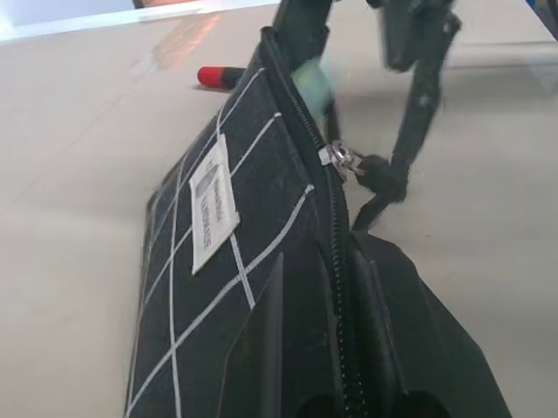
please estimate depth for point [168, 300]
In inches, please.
6.8 in
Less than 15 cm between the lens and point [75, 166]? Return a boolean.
false
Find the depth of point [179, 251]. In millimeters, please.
185 mm
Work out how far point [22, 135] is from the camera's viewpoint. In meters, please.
0.437 m
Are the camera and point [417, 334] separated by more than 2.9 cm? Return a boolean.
true
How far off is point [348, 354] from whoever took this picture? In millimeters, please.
65 mm
